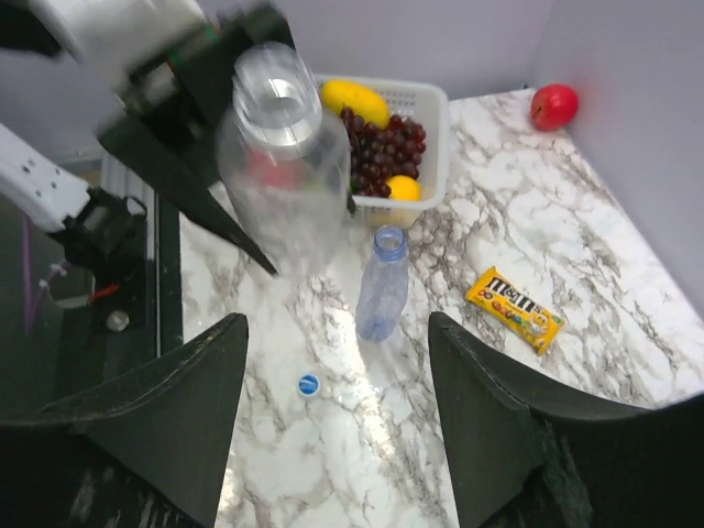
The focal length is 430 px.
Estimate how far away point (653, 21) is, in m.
0.584
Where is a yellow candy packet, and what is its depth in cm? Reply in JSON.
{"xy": [524, 316], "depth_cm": 57.5}
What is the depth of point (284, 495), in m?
0.485
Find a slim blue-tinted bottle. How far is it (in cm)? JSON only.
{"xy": [385, 279], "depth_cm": 45.1}
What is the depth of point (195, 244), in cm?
66.5
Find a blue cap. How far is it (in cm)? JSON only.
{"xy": [309, 384], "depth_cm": 53.6}
